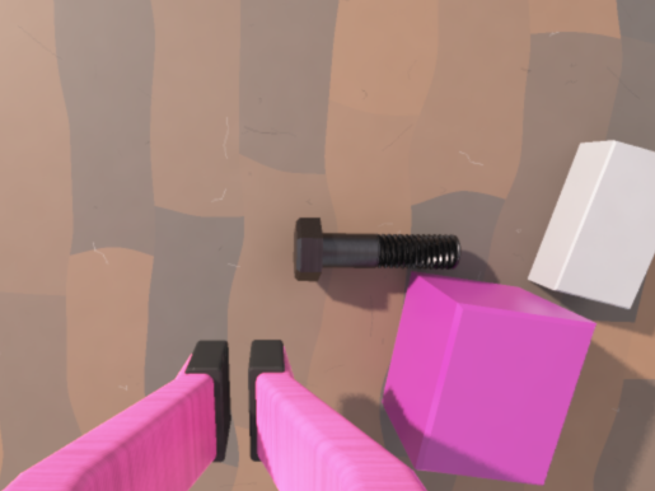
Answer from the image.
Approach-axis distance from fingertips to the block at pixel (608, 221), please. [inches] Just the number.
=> 0.8
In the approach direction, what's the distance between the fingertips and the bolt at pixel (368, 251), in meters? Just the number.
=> 0.020
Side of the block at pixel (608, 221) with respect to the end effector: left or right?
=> right
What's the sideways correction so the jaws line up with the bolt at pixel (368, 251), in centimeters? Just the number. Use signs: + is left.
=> -4.0
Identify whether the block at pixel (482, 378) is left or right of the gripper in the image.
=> right
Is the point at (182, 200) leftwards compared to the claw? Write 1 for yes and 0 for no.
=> 1
